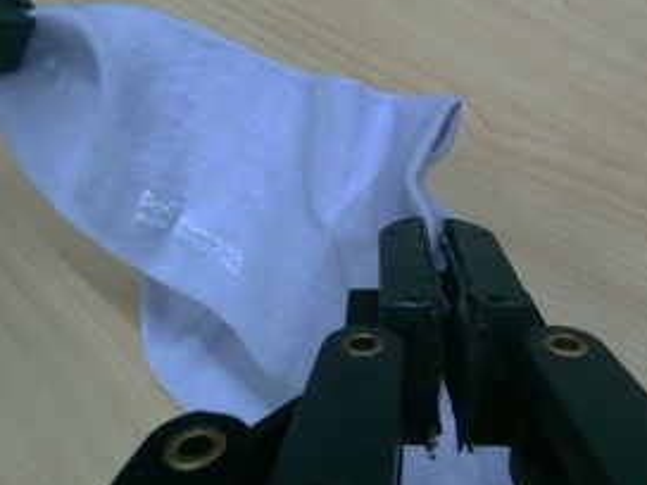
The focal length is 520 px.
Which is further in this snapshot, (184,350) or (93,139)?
(184,350)

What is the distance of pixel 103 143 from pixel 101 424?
0.347ft

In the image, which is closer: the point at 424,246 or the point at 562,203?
the point at 424,246

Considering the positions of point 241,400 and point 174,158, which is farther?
point 241,400

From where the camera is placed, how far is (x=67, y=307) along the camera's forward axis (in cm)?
23.3

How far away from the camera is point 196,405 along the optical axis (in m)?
0.200

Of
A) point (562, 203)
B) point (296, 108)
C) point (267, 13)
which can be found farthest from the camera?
point (267, 13)

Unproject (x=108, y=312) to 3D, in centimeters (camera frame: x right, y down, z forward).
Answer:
(-8.8, 2.9, 22.8)

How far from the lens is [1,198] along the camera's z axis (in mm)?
270

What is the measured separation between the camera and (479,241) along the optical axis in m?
0.093

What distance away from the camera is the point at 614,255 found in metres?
0.203

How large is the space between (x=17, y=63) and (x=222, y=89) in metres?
0.066

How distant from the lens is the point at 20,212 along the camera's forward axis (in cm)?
26.3

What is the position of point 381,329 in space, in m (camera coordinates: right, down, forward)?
(0.009, 0.012, 0.074)

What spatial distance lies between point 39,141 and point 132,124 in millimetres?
34

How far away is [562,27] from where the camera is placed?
273 mm

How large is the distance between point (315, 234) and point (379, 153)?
24 millimetres

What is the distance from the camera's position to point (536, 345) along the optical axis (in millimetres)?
67

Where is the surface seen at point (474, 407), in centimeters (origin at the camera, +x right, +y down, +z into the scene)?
(2.2, 2.4, 7.4)

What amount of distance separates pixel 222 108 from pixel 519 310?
4.84 inches

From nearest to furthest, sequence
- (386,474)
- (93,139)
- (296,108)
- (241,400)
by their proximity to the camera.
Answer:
(386,474) < (296,108) < (93,139) < (241,400)

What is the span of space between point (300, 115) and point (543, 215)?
0.127m

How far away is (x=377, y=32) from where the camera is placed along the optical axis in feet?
0.957
